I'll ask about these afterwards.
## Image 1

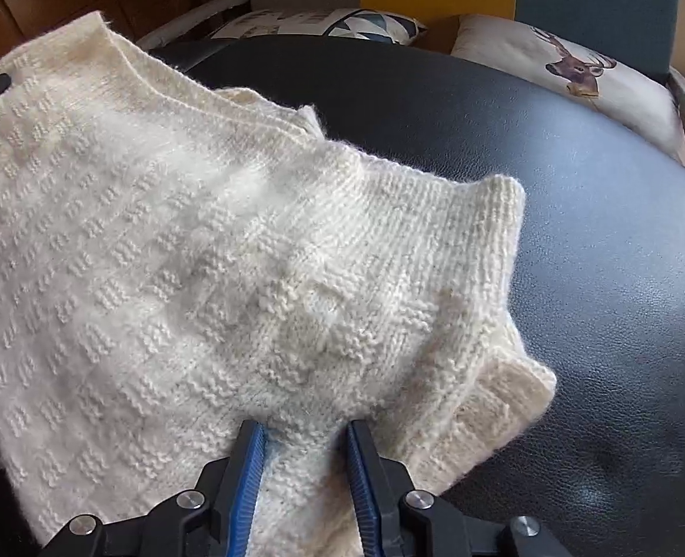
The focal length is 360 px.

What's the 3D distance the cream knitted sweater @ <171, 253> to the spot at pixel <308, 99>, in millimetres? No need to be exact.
208mm
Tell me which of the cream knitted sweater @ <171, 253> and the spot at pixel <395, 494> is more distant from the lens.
The cream knitted sweater @ <171, 253>
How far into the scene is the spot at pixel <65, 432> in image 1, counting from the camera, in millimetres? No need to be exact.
108mm
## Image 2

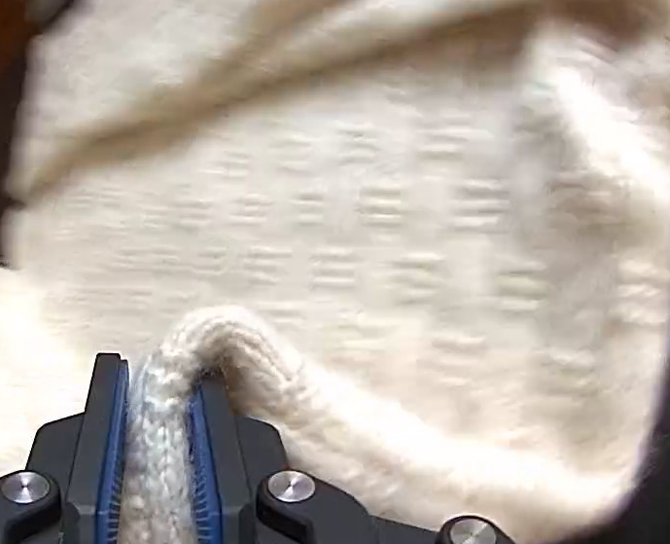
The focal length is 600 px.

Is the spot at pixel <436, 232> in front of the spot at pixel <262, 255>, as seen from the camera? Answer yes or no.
Yes
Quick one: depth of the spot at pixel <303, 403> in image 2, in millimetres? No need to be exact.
123mm
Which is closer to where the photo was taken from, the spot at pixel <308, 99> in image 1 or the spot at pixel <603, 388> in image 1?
The spot at pixel <603, 388> in image 1
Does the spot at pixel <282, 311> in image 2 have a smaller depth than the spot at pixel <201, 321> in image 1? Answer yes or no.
No
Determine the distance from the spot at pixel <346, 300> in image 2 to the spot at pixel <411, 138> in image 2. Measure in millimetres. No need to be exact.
49mm
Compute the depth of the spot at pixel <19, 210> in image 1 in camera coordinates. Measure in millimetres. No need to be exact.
153mm
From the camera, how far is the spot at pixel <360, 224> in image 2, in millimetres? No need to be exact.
174mm
